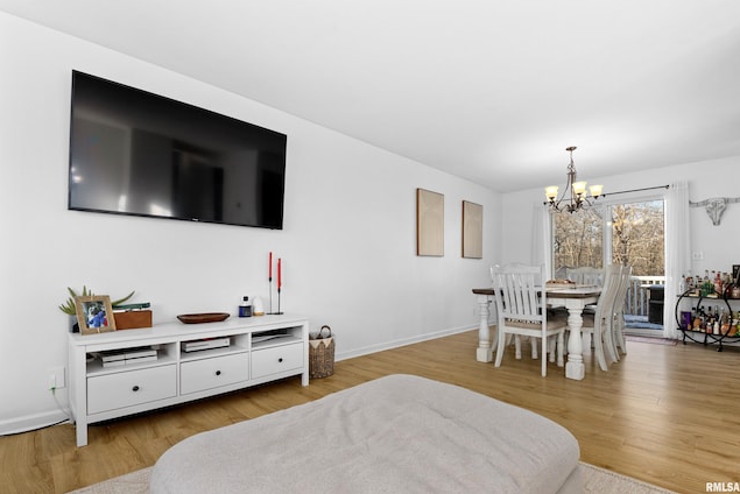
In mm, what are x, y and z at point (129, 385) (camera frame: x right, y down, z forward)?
(-1400, 805, 2199)

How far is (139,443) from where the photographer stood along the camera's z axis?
205 cm

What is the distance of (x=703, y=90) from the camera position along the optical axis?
3001mm

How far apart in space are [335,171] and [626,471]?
3290 millimetres

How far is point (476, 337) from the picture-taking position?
17.2 feet

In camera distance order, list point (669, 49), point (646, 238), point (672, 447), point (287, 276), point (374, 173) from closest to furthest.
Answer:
point (672, 447)
point (669, 49)
point (287, 276)
point (374, 173)
point (646, 238)

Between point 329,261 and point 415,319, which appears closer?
point 329,261

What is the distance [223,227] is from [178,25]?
1.43m

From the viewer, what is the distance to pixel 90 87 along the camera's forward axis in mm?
2374

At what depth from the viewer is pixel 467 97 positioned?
126 inches

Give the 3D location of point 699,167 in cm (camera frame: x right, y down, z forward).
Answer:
(444, -108, 505)

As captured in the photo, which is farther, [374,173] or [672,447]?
[374,173]

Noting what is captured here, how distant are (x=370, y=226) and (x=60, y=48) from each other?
295 cm

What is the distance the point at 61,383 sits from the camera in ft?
7.56

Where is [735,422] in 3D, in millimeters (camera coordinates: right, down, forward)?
(2267, 1086, 2328)

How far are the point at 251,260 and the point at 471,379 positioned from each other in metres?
2.16

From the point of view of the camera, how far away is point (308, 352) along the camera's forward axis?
313 cm

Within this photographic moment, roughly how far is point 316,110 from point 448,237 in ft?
9.43

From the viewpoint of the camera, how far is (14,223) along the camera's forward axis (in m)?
2.19

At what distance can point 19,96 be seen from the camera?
2.22 metres

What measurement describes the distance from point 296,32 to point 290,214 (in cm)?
163

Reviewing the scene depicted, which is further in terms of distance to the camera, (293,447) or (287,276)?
(287,276)

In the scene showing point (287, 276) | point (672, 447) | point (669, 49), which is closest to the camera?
point (672, 447)
